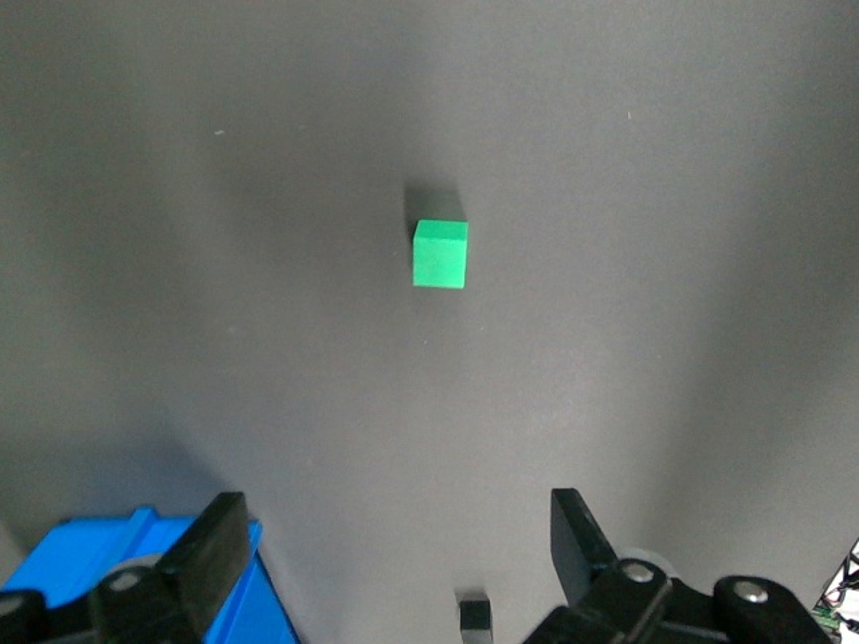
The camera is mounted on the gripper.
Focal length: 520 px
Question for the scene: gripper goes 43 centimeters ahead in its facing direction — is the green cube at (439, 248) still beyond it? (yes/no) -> No.
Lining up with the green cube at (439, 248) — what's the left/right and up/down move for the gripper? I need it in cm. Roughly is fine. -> Right by 1 centimeter, up by 10 centimeters.
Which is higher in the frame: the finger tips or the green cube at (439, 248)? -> The green cube at (439, 248) is higher in the frame.
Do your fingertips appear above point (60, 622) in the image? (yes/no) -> Yes.
